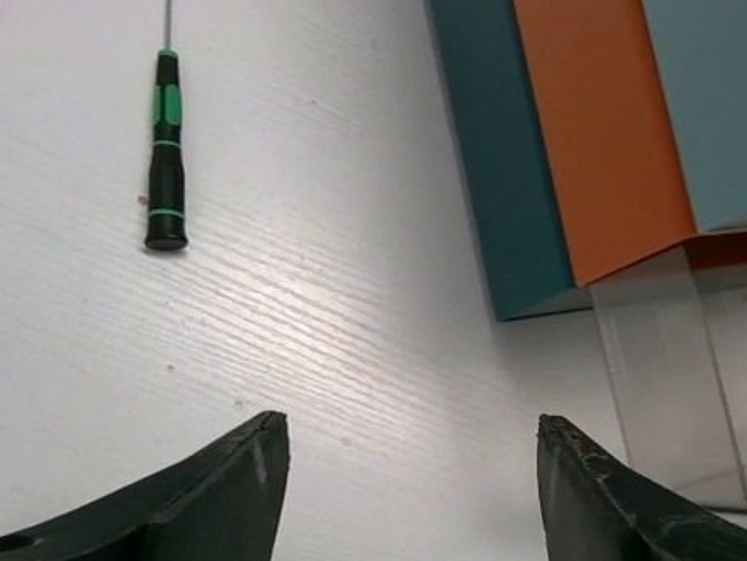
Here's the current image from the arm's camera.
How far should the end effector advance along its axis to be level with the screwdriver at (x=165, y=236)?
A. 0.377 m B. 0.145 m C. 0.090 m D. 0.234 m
B
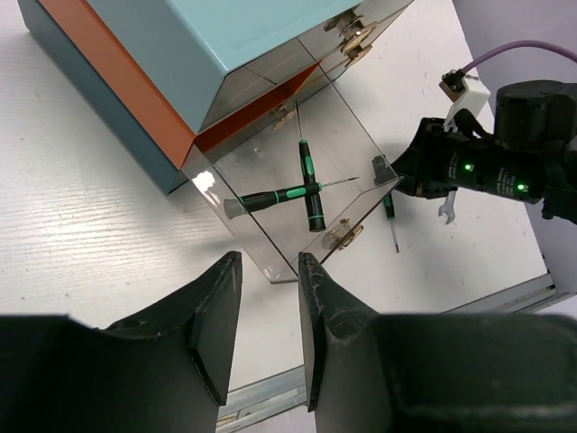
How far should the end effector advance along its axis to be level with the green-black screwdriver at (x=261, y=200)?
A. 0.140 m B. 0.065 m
A
